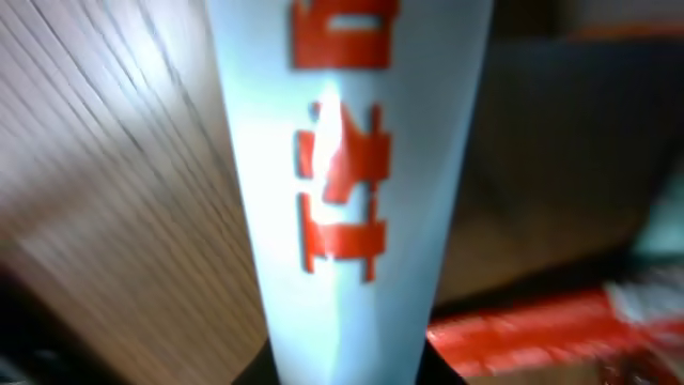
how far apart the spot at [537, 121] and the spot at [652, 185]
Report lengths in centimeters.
Just about 5.6 cm.
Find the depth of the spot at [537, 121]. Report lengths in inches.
That's 4.5 in.
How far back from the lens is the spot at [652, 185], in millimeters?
127 mm.
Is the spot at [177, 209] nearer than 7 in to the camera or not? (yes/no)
yes
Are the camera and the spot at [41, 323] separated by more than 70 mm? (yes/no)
yes
